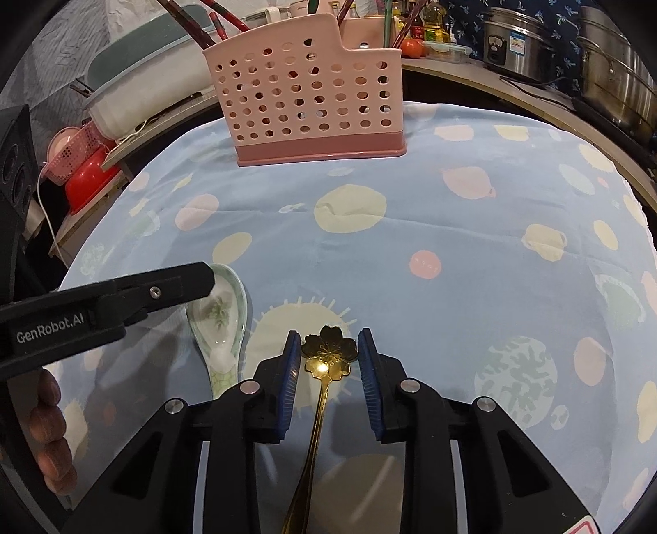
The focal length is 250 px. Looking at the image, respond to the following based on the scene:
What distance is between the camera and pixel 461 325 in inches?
4.76

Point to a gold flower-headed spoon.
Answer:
(329,353)

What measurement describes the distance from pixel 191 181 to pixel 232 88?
0.407ft

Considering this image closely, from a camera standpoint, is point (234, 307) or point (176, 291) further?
point (234, 307)

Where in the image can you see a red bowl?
(87, 180)

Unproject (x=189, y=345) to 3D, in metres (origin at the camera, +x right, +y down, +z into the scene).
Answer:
(-0.091, 0.045, 0.142)

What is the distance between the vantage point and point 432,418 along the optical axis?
6.1 centimetres

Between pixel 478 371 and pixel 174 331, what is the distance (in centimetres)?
18.8

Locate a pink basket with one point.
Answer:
(68, 152)

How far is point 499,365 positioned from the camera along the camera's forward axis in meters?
0.10

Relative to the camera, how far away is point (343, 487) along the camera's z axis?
87 millimetres

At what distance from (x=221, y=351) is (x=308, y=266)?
74 millimetres

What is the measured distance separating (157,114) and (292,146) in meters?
0.55

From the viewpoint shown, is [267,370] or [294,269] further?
[294,269]

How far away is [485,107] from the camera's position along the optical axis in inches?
17.19

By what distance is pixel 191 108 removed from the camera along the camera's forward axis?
1.288 ft

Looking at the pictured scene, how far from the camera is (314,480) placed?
90 mm

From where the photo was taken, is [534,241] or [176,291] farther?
[534,241]

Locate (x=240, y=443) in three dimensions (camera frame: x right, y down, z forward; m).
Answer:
(-0.023, 0.043, 0.053)

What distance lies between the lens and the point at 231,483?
0.131 feet
